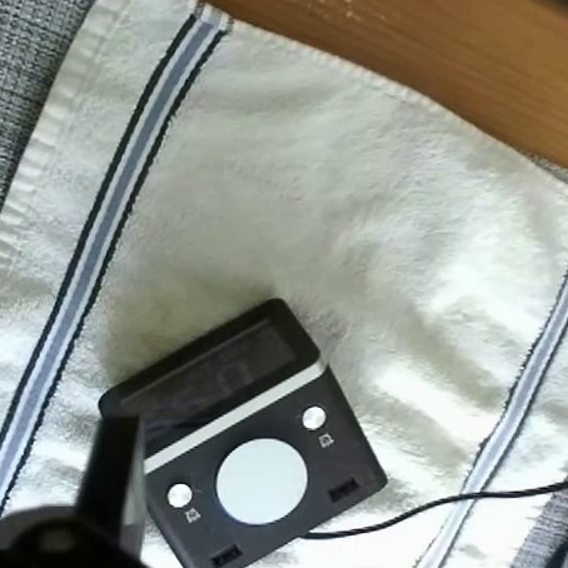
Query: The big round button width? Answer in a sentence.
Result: For the big round button, the width is 4.0 centimetres.
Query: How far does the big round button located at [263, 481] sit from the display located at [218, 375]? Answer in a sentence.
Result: The big round button lies at a distance from the display of about 5.1 centimetres.
